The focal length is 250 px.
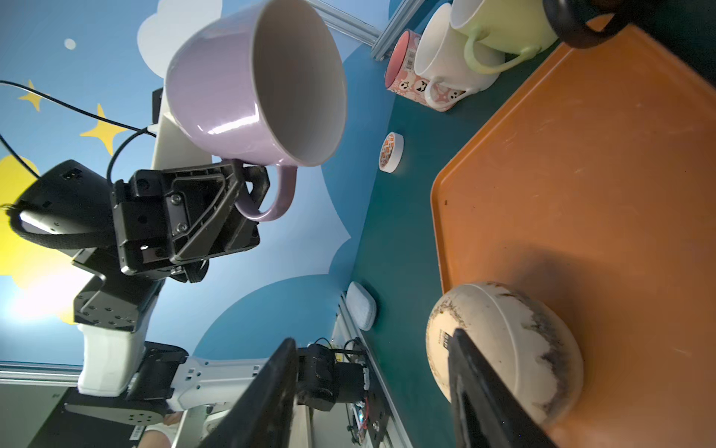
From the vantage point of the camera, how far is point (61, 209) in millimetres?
205

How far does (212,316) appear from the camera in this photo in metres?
0.721

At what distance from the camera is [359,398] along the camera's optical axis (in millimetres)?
470

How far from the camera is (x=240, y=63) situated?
0.124m

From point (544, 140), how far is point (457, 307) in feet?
0.601

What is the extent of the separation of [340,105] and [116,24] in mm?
780

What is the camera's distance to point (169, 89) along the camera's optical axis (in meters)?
0.151

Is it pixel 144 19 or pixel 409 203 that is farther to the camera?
pixel 144 19

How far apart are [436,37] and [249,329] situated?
0.820 meters

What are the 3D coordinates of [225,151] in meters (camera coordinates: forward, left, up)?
(0.157, 0.084, 0.031)

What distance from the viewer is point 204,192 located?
0.191m

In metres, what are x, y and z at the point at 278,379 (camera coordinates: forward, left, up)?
(0.068, 0.022, -0.044)

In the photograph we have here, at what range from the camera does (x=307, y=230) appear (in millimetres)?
760

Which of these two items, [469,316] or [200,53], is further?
[469,316]

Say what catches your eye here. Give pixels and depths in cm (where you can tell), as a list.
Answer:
- barcode sticker (411,58): 37.5 cm
- dark stamp (444,339)
- pink panda mug (407,83): 39.7 cm
- upturned cream mug (511,333): 17.0 cm

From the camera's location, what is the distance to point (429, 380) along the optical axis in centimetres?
33.8

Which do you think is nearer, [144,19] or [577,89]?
[577,89]

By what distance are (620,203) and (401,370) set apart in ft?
1.167
